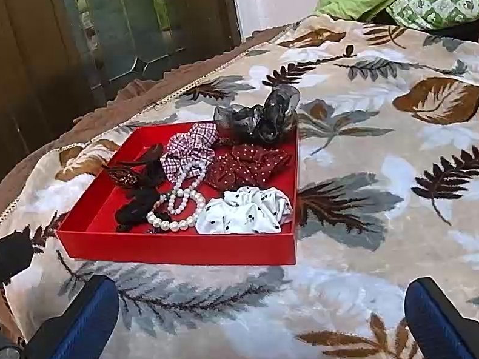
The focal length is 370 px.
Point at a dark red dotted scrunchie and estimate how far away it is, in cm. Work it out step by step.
Location: (248, 164)
Endpoints: (207, 171), (289, 160)
Size in the image = √((289 - 207)² + (171 - 160)²) = 83 px
Physical size ≈ 9.3 cm
Distance from the camera = focal length · physical size / size in the image = 370 · 9.3 / 83 = 41.5 cm
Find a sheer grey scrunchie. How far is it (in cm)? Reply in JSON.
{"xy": [263, 112], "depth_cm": 42.1}
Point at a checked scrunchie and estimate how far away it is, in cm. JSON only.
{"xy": [191, 144], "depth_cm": 44.3}
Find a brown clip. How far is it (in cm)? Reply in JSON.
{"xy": [127, 174], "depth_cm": 41.3}
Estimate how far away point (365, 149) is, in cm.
46.0
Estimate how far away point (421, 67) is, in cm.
56.3
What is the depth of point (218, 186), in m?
0.402
